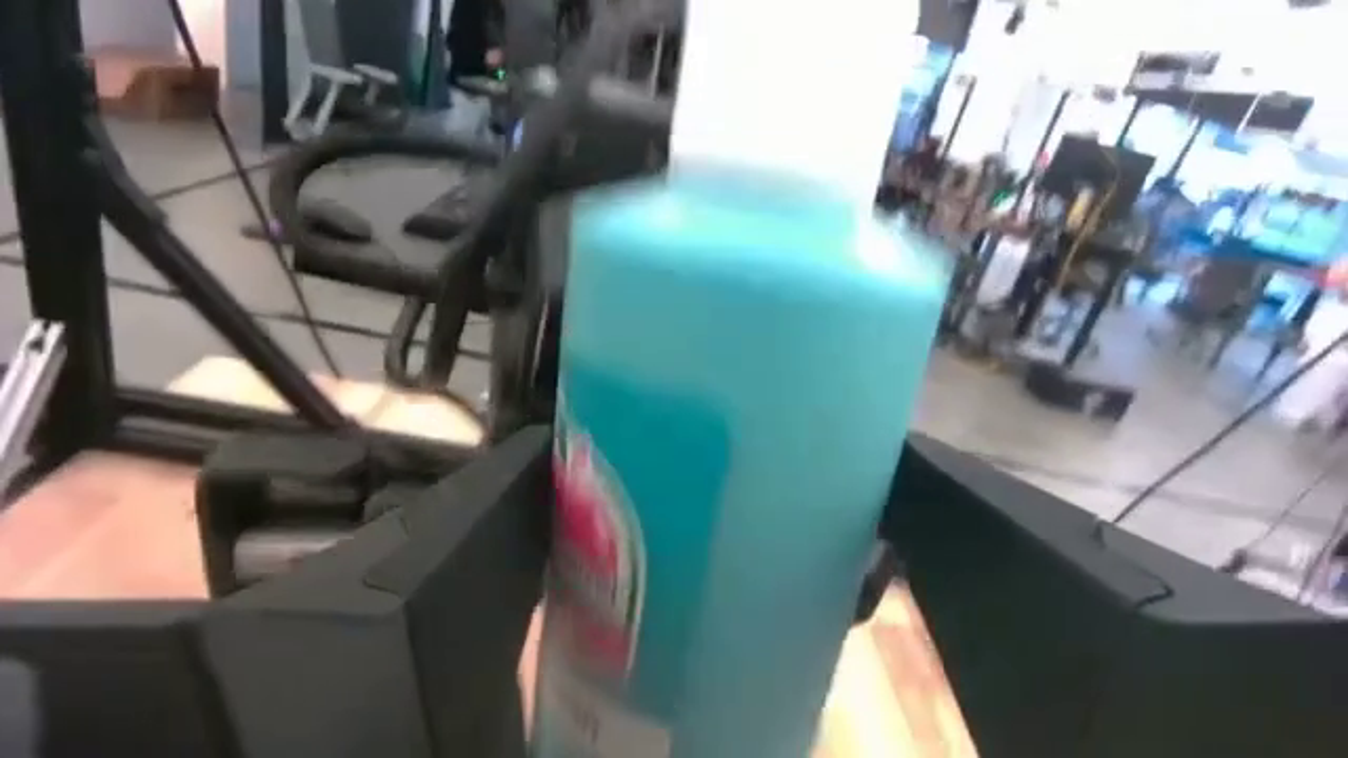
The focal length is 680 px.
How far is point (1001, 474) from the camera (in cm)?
8.4
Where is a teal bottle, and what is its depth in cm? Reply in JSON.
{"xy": [755, 295], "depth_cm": 7.3}
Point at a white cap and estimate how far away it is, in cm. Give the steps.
Pixel: (797, 64)
Endpoints: (680, 76), (898, 102)
Apparent span = sqrt((898 - 680)^2 + (102 - 76)^2) = 220 px
True span ≈ 2.7 cm
Depth = focal length * true span / apparent span = 680 * 2.7 / 220 = 8.3 cm
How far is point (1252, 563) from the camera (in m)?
2.467
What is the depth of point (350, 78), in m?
3.539
